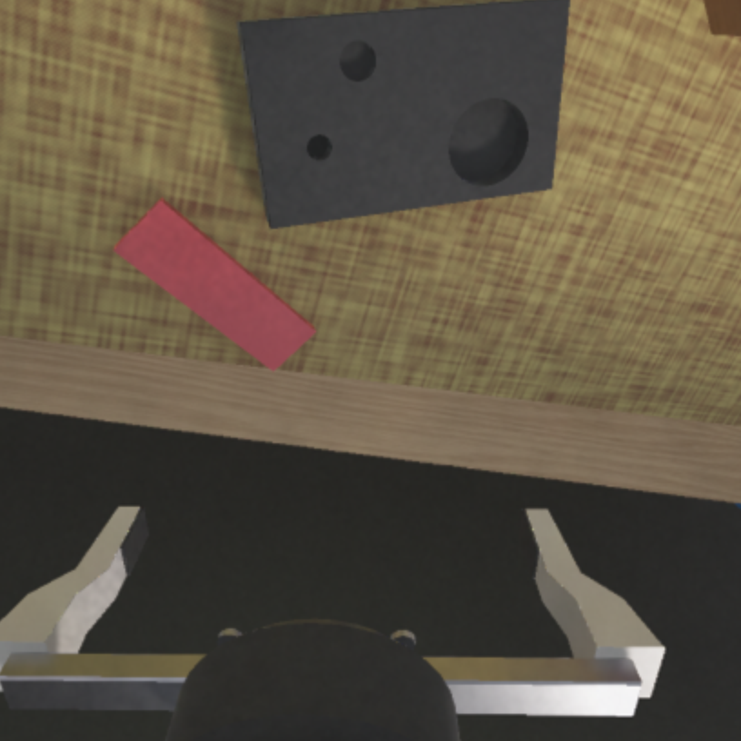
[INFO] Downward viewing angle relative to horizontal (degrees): 54
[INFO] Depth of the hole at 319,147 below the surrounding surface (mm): 7
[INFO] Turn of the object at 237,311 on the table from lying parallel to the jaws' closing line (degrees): 49
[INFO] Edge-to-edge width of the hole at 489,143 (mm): 31
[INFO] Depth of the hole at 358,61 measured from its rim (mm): 4
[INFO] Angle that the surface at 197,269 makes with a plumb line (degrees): 90
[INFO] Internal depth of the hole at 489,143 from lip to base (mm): 9
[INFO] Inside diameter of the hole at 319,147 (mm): 9
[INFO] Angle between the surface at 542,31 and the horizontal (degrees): 0
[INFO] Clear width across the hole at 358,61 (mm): 12
